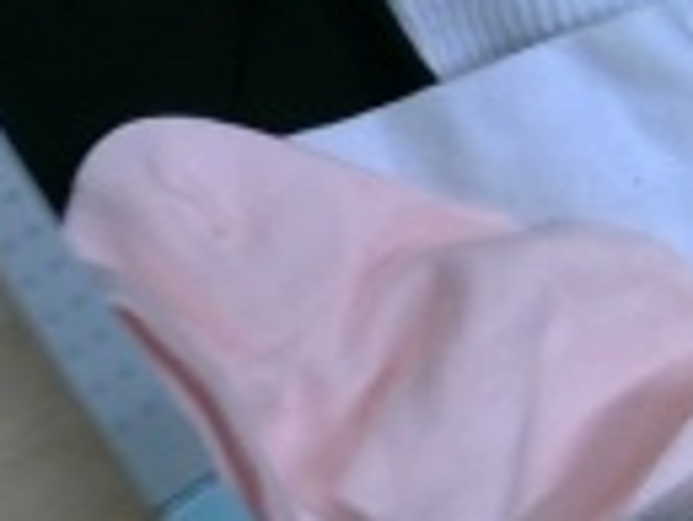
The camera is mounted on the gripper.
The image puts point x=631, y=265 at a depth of 24.4 centimeters.
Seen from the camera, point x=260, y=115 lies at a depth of 25.6 centimeters.
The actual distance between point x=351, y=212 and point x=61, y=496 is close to 8.3 centimeters.
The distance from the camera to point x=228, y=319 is 22.9 centimeters.
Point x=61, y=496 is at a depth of 23.2 centimeters.
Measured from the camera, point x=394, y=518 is 21.9 centimeters away.
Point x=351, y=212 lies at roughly 24.5 centimeters from the camera.
